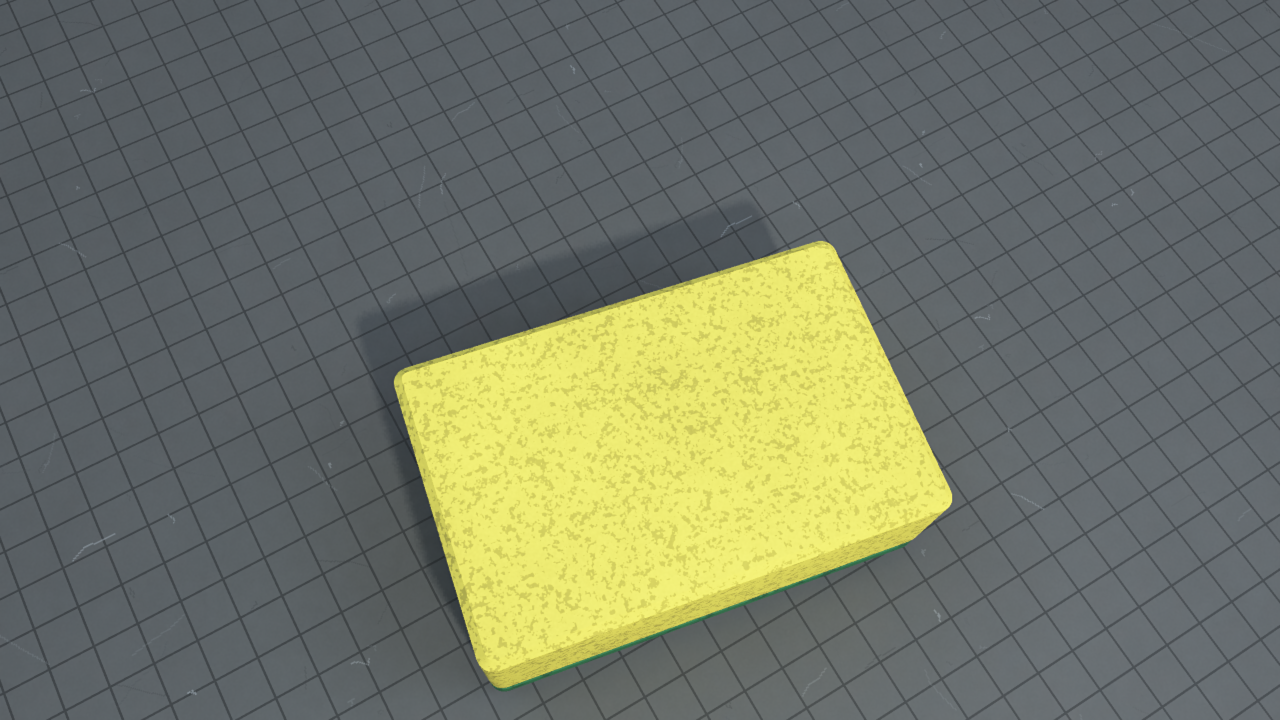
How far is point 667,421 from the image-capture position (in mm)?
246

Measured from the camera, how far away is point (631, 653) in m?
0.264

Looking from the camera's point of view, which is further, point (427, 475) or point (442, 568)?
point (442, 568)

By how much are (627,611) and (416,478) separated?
7.4cm

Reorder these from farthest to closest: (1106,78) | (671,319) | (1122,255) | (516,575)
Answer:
(1106,78) > (1122,255) > (671,319) > (516,575)

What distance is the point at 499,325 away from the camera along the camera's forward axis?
0.967 ft

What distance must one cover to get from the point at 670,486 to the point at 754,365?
0.034 m

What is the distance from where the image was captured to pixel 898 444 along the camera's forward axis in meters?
0.247

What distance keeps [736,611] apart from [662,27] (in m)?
0.173

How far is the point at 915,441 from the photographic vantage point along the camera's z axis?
0.811 feet

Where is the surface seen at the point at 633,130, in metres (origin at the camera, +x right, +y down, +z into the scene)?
(-0.002, -0.065, 0.320)

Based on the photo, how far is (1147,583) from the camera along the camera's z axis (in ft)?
0.904

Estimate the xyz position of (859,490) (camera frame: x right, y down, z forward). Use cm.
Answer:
(4.7, 2.8, 24.2)

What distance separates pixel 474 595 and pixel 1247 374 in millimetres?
211

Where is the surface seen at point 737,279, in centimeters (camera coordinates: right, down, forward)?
(2.3, -1.9, 26.1)

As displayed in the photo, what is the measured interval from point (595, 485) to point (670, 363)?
0.033m

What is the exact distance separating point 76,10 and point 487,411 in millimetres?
191

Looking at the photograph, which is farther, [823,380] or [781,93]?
[781,93]

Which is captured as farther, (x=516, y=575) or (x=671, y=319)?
(x=671, y=319)

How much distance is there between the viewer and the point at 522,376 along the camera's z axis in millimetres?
249

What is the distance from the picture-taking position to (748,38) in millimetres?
334

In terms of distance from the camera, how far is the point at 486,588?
23.1 centimetres

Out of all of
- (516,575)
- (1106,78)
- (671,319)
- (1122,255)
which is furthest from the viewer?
(1106,78)
